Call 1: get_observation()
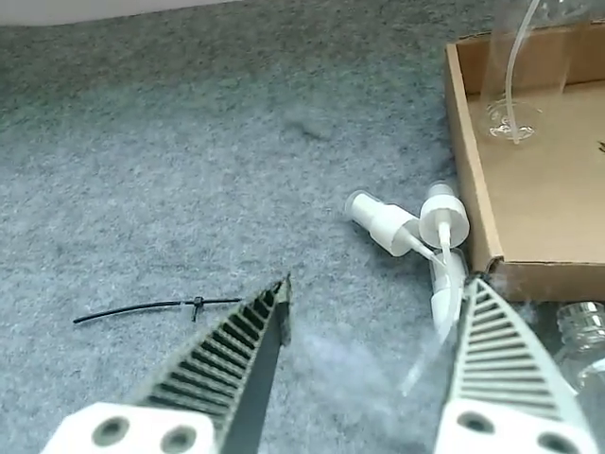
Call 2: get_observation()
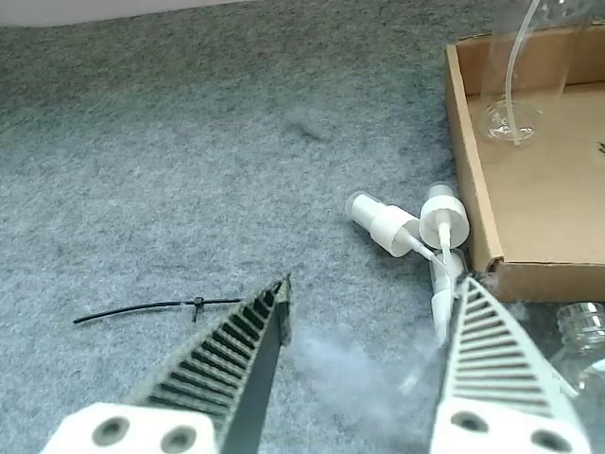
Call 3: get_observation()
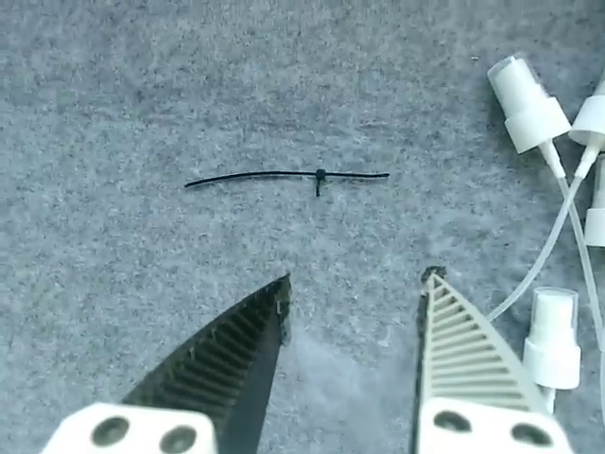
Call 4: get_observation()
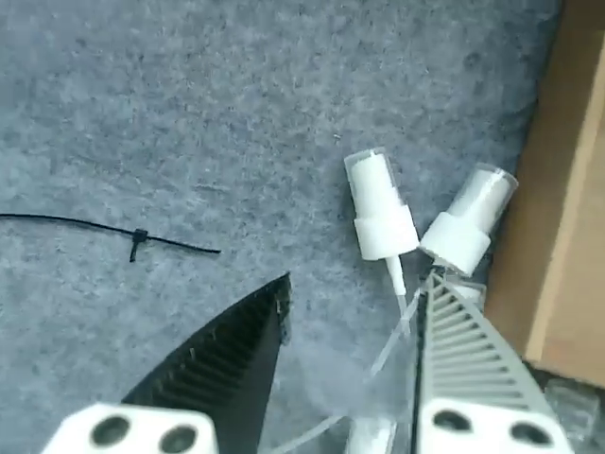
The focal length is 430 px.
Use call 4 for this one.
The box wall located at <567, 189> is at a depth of 14 centimetres.
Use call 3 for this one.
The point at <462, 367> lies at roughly 9 centimetres from the camera.
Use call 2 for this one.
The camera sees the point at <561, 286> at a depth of 19 centimetres.
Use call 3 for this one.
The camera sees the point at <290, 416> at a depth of 24 centimetres.
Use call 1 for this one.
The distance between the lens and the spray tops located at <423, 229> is 21 centimetres.
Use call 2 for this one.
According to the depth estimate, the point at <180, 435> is 7 centimetres from the camera.
